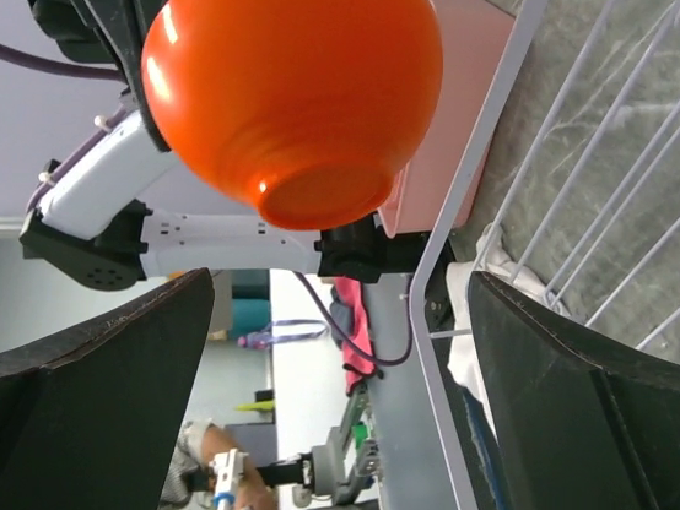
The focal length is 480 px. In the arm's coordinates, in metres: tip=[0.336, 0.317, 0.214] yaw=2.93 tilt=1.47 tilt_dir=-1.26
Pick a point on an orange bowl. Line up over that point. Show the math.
Orange bowl: at (292, 59)
Spot straight below the gripper: right of the picture
Error right in the picture ≈ 0.020 m, after correcting for the viewing angle (in raw pixels, the point is left of the landing spot)
Error up in the picture ≈ 0.060 m
Picture right, in the arm's axes = (cos(yaw), sin(yaw)) = (cos(2.93), sin(2.93)) = (-0.978, 0.210)
Picture up, in the arm's axes = (-sin(yaw), cos(yaw)) = (-0.210, -0.978)
Move = error right × picture right + error up × picture up = 0.020 × (-0.978, 0.210) + 0.060 × (-0.210, -0.978) = (-0.032, -0.054) m
Goal = tip + move = (0.336, 0.317) + (-0.032, -0.054) = (0.304, 0.263) m
Length of the move = √((-0.032)² + (-0.054)²) = 0.063 m
Already lined up (within 0.02 m)? 0.063 ≥ 0.02, so no
